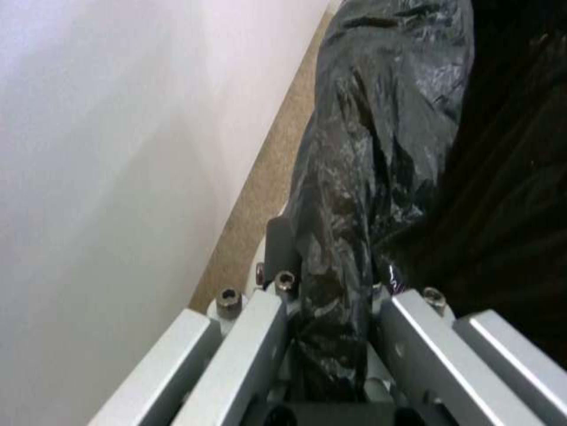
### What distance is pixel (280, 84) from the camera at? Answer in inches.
24.4 in

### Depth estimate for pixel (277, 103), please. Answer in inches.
25.3 in

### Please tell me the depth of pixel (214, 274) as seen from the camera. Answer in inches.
18.1 in

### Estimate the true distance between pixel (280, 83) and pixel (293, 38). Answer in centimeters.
8.3 cm

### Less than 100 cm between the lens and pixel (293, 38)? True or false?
true

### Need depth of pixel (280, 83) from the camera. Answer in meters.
0.625 m

